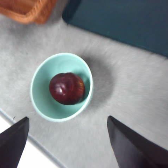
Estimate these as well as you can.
Q: Quick one: lateral offset from the jaws to the bowl at (41,93) (cm)? Digits only. Use signs: + is right.
A: -5.6
Q: How far forward of the tool tip is the bowl at (41,93), along the tool axis (cm)? Digits only.
A: 19.0
